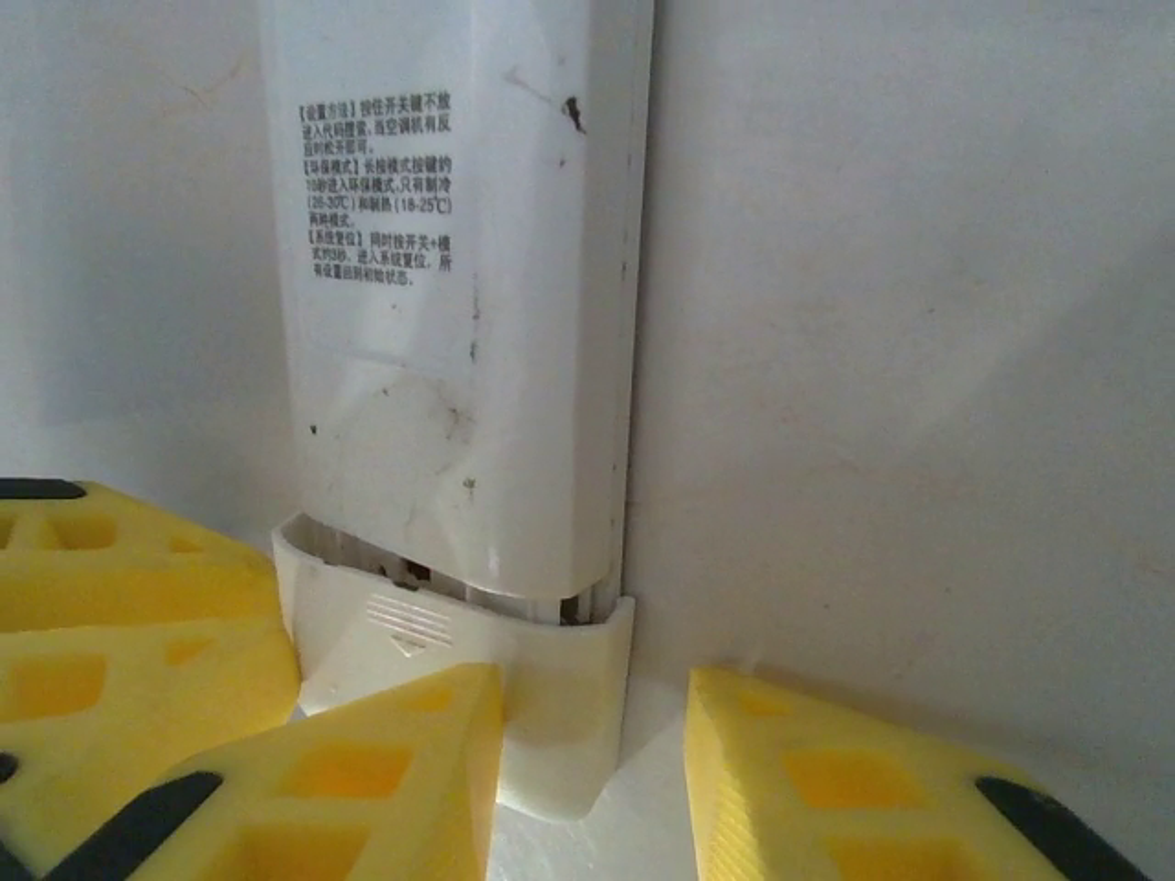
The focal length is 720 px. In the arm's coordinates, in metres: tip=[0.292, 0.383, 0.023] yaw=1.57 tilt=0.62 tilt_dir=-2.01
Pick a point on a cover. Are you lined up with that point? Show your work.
Cover: pixel (551, 707)
Where the gripper would land if lowered straight down: (594, 698)
Gap right in the picture: about -0.003 m
Gap up in the picture: about 0.000 m
Picture right, in the arm's axes = (cos(yaw), sin(yaw)) = (cos(1.57), sin(1.57)) = (0.001, 1.000)
Picture up, in the arm's axes = (-sin(yaw), cos(yaw)) = (-1.000, 0.001)
Move = gap right * picture right + gap up * picture up = -0.003 * (0.001, 1.000) + 0.000 * (-1.000, 0.001) = (0.000, -0.003) m
Target = tip + move = (0.292, 0.383) + (0.000, -0.003) = (0.292, 0.380) m
Distance to move = sqrt(0.000^2 + (-0.003)^2) = 0.003 m
Lined up (within 0.02 m)? 0.003 < 0.02, so yes
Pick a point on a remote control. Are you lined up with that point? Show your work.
Remote control: pixel (459, 276)
Where the gripper would land if lowered straight down: (594, 698)
Gap right in the picture: about -0.011 m
Gap up in the picture: about 0.054 m
Picture right, in the arm's axes = (cos(yaw), sin(yaw)) = (cos(1.57), sin(1.57)) = (0.001, 1.000)
Picture up, in the arm's axes = (-sin(yaw), cos(yaw)) = (-1.000, 0.001)
Move = gap right * picture right + gap up * picture up = -0.011 * (0.001, 1.000) + 0.054 * (-1.000, 0.001) = (-0.054, -0.011) m
Target = tip + move = (0.292, 0.383) + (-0.054, -0.011) = (0.238, 0.372) m
Distance to move = sqrt((-0.054)^2 + (-0.011)^2) = 0.055 m
Lined up (within 0.02 m)? 0.055 >= 0.02, so no
